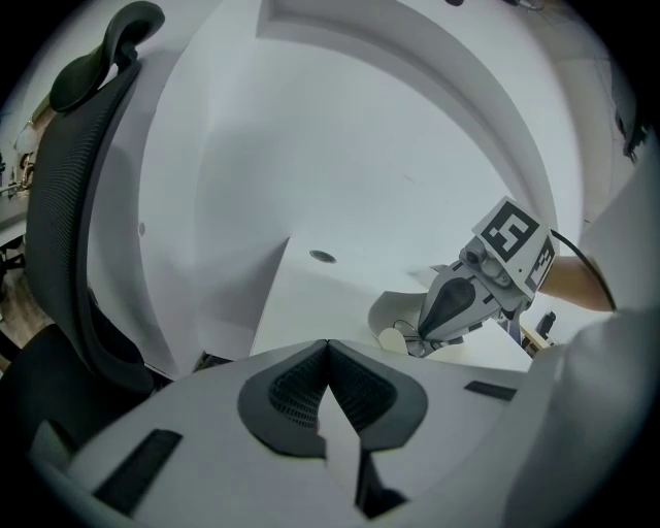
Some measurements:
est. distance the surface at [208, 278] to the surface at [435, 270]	0.739 metres
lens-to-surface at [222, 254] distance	0.413 metres
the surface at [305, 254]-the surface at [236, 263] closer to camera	the surface at [305, 254]
